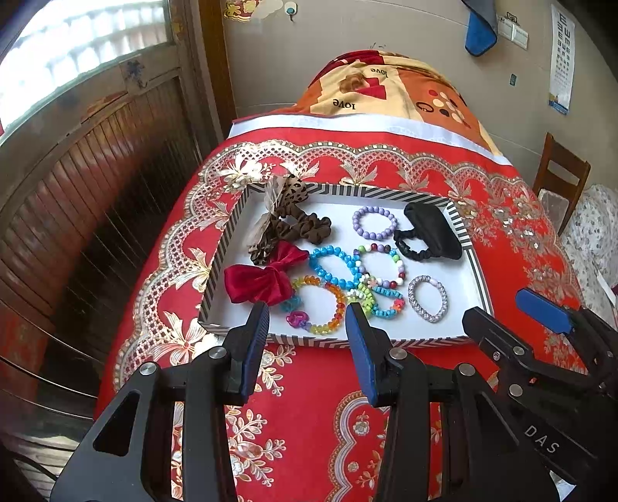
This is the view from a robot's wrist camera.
Query: How far back from the lens is the surface at x=234, y=319?
Result: 10.0 in
Query: What is the depth value of the red bow seen at x=262, y=278?
Result: 10.3 in
Query: Looking at this photo, is the folded orange blanket seen at x=386, y=89 farther from the camera than the red cloth seen at x=317, y=406? (Y/N)
Result: Y
Query: How much distance lies between the surface at x=118, y=149 and the red bow seen at x=262, y=278, point to point?
Result: 15.4 in
Query: Find the depth of the surface at x=209, y=369.
Result: 2.6 in
